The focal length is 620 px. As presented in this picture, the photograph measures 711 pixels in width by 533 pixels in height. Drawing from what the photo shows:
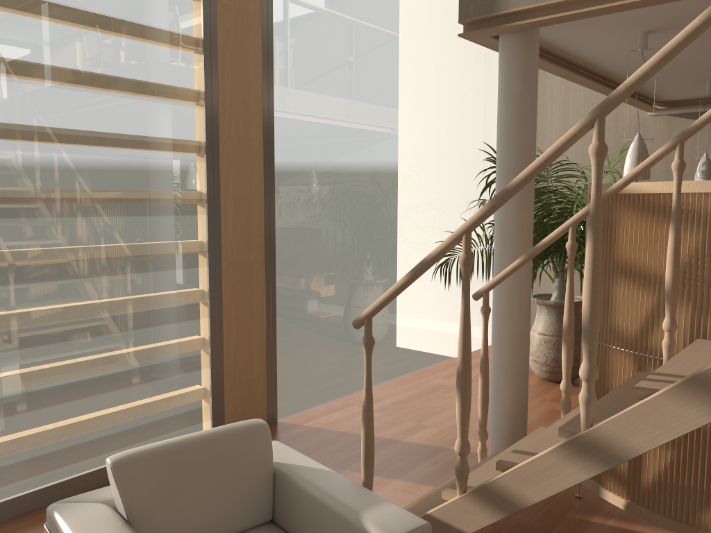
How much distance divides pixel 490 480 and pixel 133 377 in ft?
7.34

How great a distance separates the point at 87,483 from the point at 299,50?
3042mm

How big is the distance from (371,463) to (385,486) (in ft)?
3.58

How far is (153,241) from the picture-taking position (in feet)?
11.5

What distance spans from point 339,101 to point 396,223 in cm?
120

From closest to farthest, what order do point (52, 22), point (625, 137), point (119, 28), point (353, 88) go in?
point (52, 22) < point (119, 28) < point (353, 88) < point (625, 137)

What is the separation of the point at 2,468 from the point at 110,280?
105 cm

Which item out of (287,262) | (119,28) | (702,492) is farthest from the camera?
(287,262)

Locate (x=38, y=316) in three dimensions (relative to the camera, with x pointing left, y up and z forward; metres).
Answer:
(1.57, -0.25, 3.06)

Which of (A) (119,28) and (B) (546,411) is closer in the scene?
(A) (119,28)

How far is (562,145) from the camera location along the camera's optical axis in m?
1.80

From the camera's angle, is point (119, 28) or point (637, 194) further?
point (119, 28)

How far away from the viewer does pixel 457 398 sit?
209 centimetres

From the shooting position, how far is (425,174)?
5601 millimetres

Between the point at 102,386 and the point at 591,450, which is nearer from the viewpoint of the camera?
the point at 591,450

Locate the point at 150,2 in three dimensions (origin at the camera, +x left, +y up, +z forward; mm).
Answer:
(1134, 1460, 3403)

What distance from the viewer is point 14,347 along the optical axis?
9.79 feet

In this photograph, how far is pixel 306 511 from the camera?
2.09 metres

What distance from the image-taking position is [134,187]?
341 cm

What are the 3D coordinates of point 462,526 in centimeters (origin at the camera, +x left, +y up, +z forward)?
(-37, -89, 211)

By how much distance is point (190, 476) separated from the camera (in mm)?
2055

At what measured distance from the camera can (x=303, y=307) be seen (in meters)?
4.51

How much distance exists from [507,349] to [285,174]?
77.3 inches
